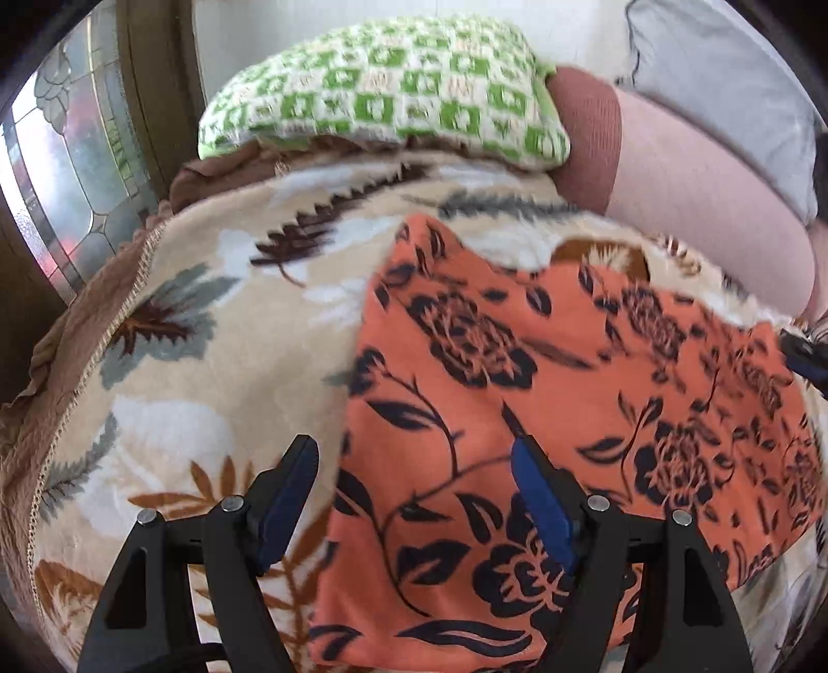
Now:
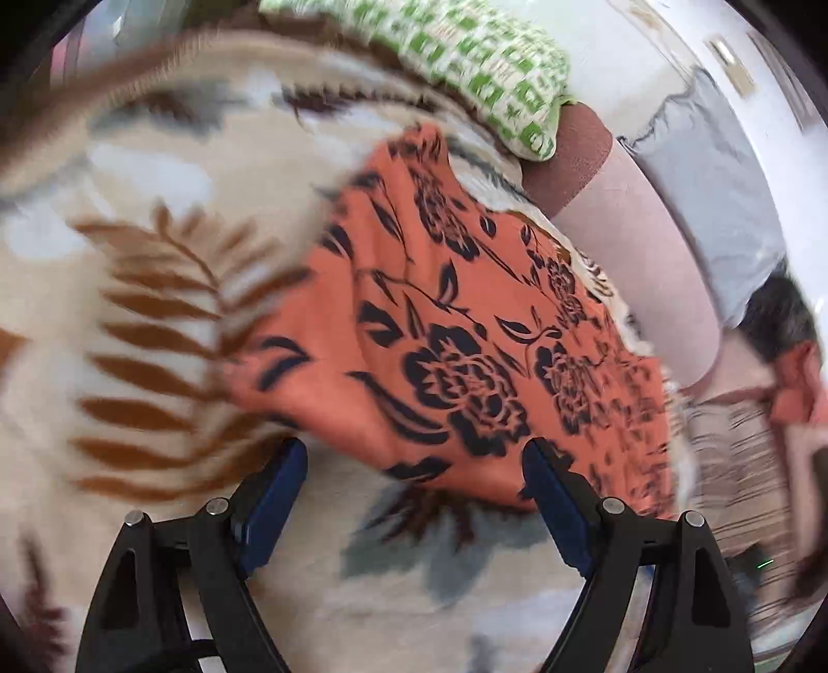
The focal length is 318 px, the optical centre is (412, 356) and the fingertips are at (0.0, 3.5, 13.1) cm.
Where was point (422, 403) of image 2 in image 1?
[501, 615]
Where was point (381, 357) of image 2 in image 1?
[443, 593]
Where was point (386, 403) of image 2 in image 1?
[462, 634]
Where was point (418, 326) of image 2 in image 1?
[490, 519]
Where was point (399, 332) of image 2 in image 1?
[463, 547]
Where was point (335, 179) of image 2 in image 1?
[344, 350]
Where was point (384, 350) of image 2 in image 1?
[444, 584]
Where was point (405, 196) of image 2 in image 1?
[419, 353]
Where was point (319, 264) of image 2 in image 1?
[339, 533]
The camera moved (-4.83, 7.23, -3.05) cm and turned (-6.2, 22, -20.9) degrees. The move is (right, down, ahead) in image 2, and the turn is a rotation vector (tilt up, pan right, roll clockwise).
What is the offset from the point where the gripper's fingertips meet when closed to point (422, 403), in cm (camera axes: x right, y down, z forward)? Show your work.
In image 1: (501, 615)
Lens distortion: too large to triangulate
Estimated depth: about 13.5 cm
Right of the camera = (x - centre x) * depth / focal length = (422 - 412) * 13.5 / 318 = 0.4 cm
Down from the camera = (y - centre y) * depth / focal length = (403 - 356) * 13.5 / 318 = 2.0 cm
Offset = (right, down, depth) - fingertips = (0.4, 2.0, 13.5) - (0.0, 3.5, 13.1) = (0.4, -1.5, 0.4) cm
If I closed now, would that point be between the fingertips? maybe
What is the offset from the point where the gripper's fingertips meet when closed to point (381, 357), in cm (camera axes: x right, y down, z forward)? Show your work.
In image 1: (443, 593)
Lens distortion: too large to triangulate
Estimated depth: about 13.0 cm
Right of the camera = (x - centre x) * depth / focal length = (381 - 412) * 13.0 / 318 = -1.3 cm
Down from the camera = (y - centre y) * depth / focal length = (357 - 356) * 13.0 / 318 = 0.0 cm
Offset = (right, down, depth) - fingertips = (-1.3, 0.0, 13.0) - (0.0, 3.5, 13.1) = (-1.3, -3.5, -0.1) cm
If I closed now, would that point be between the fingertips? no
